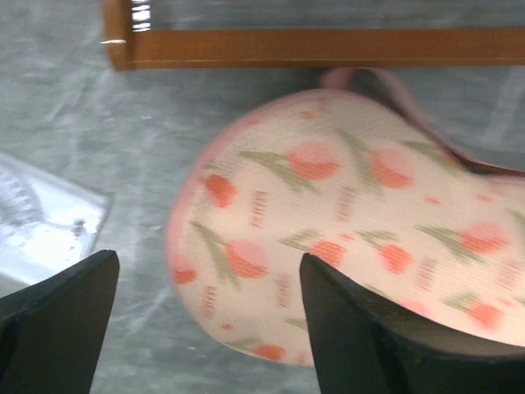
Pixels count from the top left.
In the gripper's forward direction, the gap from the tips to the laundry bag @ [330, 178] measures 2.9 in.
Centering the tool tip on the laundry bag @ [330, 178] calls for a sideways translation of 2.6 in right.
